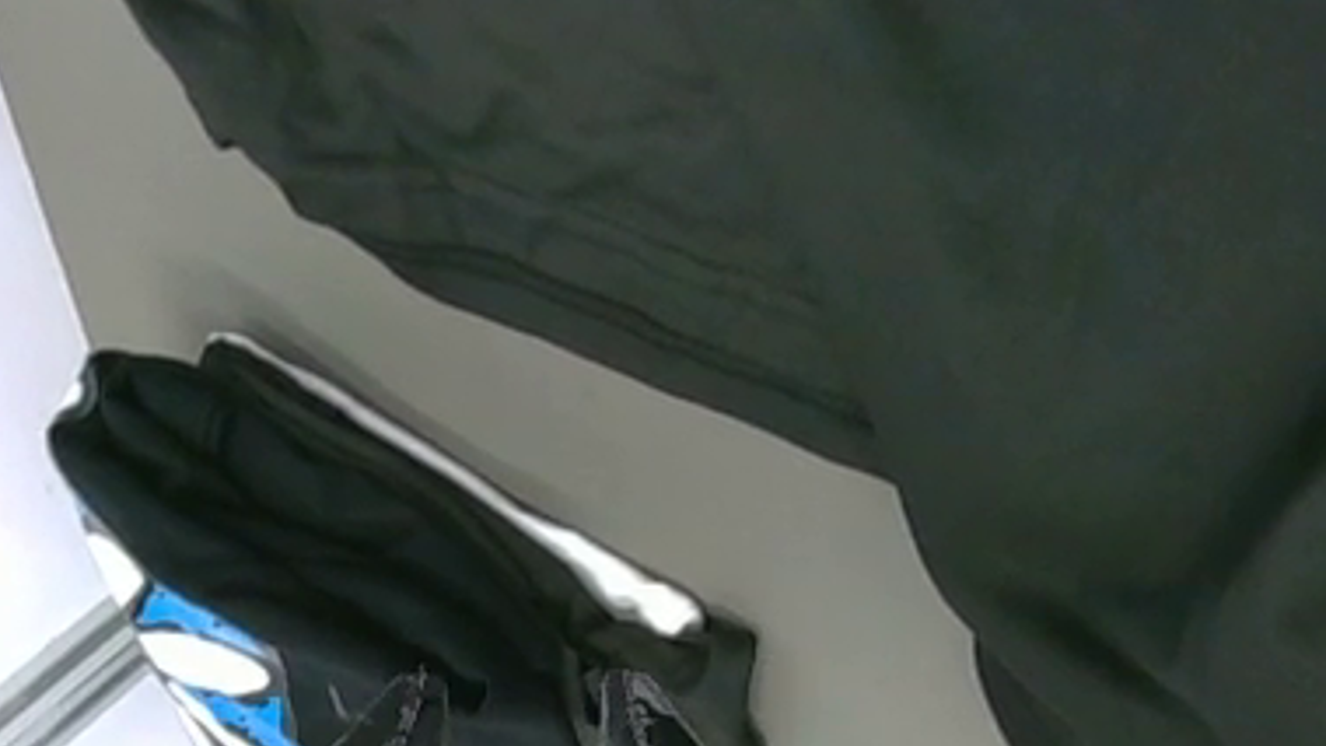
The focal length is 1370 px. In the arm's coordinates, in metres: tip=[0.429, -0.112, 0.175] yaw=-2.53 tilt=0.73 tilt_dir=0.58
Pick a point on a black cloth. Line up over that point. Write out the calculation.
Black cloth: at (1072, 124)
Spot straight below the gripper: (1137, 133)
Gap right in the picture ~ -0.010 m
Gap up in the picture ~ -0.003 m
Picture right, in the arm's axes = (cos(yaw), sin(yaw)) = (cos(-2.53), sin(-2.53)) = (-0.819, -0.574)
Picture up, in the arm's axes = (-sin(yaw), cos(yaw)) = (0.574, -0.819)
Move = gap right * picture right + gap up * picture up = -0.010 * (-0.819, -0.574) + (-0.003) * (0.574, -0.819) = (0.006, 0.008) m
Target = tip + move = (0.429, -0.112) + (0.006, 0.008) = (0.435, -0.104) m
Distance to move = sqrt(0.006**2 + 0.008**2) = 0.010 m
Lined up before the move (within 0.02 m)? 0.010 < 0.02, so yes
